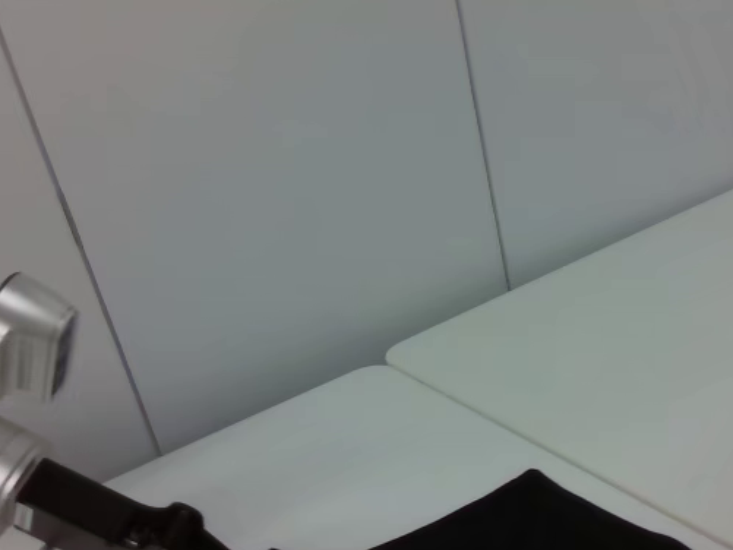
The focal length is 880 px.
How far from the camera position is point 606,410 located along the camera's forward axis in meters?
0.65

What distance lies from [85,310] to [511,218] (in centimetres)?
43.6

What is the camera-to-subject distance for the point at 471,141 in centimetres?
89.1

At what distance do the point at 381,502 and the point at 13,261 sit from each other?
362mm

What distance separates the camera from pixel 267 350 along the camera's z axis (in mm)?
850

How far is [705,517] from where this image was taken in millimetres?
515

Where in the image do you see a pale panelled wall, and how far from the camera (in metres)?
[287,170], 0.815 metres

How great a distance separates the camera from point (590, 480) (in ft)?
1.89

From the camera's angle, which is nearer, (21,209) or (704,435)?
(704,435)

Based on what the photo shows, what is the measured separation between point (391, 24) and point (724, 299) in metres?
0.39

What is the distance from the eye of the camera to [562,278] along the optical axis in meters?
0.91

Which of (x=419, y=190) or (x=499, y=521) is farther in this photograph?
(x=419, y=190)

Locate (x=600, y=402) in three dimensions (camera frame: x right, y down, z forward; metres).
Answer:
(0.177, 0.097, 0.664)

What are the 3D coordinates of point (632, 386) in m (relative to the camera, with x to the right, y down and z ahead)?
(0.205, 0.086, 0.675)

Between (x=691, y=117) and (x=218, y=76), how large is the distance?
0.55m

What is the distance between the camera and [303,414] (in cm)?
76.6

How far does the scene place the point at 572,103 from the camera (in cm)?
93.2

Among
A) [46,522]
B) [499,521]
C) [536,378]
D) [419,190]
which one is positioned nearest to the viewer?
[46,522]
